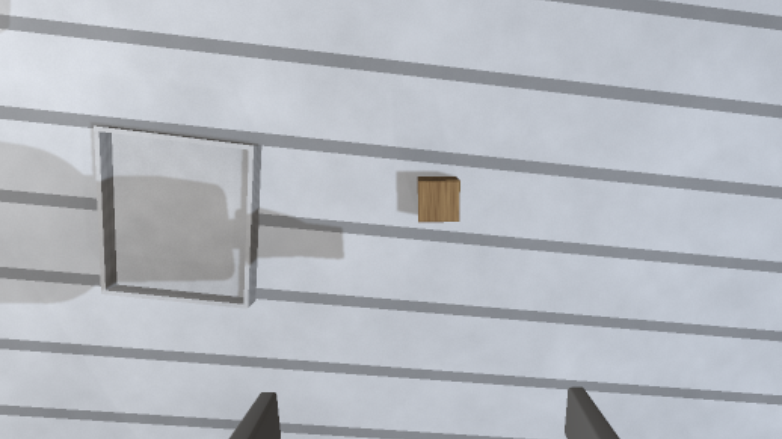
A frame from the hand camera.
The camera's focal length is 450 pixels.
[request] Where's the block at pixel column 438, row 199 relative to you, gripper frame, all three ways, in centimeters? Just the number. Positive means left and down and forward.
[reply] -0.9, -4.1, 13.0
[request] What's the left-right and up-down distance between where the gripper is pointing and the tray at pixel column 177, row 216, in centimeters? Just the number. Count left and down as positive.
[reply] 14.4, -2.8
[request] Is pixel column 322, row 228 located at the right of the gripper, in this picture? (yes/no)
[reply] no
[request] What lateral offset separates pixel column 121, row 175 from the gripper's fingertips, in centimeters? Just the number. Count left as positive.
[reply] 17.2
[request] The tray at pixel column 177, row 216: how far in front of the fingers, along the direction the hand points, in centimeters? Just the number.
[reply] 14.8
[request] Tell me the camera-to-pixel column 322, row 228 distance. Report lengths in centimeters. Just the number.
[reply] 27.3
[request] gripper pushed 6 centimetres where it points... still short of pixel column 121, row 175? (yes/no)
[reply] yes
